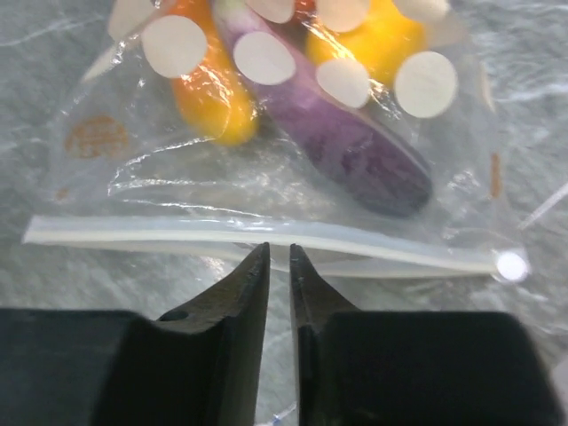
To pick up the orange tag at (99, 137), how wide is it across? roughly 29 millimetres
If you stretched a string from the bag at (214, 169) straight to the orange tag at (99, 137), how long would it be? roughly 84 millimetres
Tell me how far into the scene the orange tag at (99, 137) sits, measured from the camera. roughly 237 millimetres
